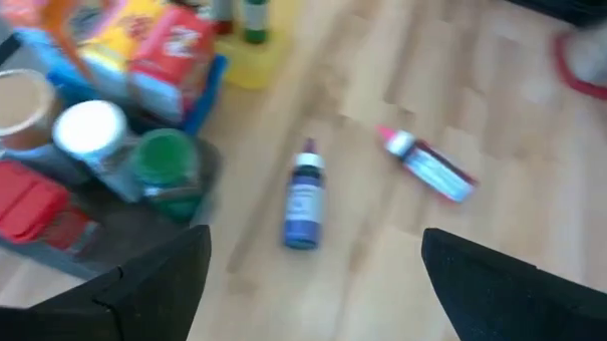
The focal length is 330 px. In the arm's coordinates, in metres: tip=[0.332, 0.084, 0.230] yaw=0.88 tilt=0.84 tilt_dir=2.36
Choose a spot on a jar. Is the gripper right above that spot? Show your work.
Jar: pixel (92, 135)
Going straight down, the gripper lands at: (276, 313)
Offset right in the image ≈ -0.144 m
Offset up in the image ≈ 0.107 m
Image right, in the arm's axes = (cos(yaw), sin(yaw)) = (cos(0.88), sin(0.88)) = (0.637, 0.771)
Image up, in the arm's axes = (-sin(yaw), cos(yaw)) = (-0.771, 0.637)
Move = offset right * image right + offset up * image up = -0.144 * (0.637, 0.771) + 0.107 * (-0.771, 0.637) = (-0.174, -0.043) m
Goal = tip + move = (0.332, 0.084) + (-0.174, -0.043) = (0.158, 0.041) m
Distance to move = sqrt((-0.174)^2 + (-0.043)^2) = 0.179 m
Lined up (within 0.02 m)? 0.179 >= 0.02, so no
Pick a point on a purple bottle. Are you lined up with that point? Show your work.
Purple bottle: pixel (304, 204)
Going straight down, the gripper lands at: (276, 313)
Offset right in the image ≈ 0.023 m
Offset up in the image ≈ 0.096 m
Image right, in the arm's axes = (cos(yaw), sin(yaw)) = (cos(0.88), sin(0.88)) = (0.637, 0.771)
Image up, in the arm's axes = (-sin(yaw), cos(yaw)) = (-0.771, 0.637)
Move = offset right * image right + offset up * image up = 0.023 * (0.637, 0.771) + 0.096 * (-0.771, 0.637) = (-0.059, 0.079) m
Goal = tip + move = (0.332, 0.084) + (-0.059, 0.079) = (0.273, 0.163) m
Distance to move = sqrt((-0.059)^2 + 0.079^2) = 0.099 m
Lined up (within 0.02 m)? 0.099 >= 0.02, so no
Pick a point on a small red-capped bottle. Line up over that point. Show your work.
Small red-capped bottle: pixel (420, 158)
Going straight down, the gripper lands at: (276, 313)
Offset right in the image ≈ 0.152 m
Offset up in the image ≈ 0.155 m
Image right, in the arm's axes = (cos(yaw), sin(yaw)) = (cos(0.88), sin(0.88)) = (0.637, 0.771)
Image up, in the arm's axes = (-sin(yaw), cos(yaw)) = (-0.771, 0.637)
Move = offset right * image right + offset up * image up = 0.152 * (0.637, 0.771) + 0.155 * (-0.771, 0.637) = (-0.023, 0.216) m
Goal = tip + move = (0.332, 0.084) + (-0.023, 0.216) = (0.309, 0.300) m
Distance to move = sqrt((-0.023)^2 + 0.216^2) = 0.217 m
Lined up before moving (within 0.02 m)? 0.217 >= 0.02, so no
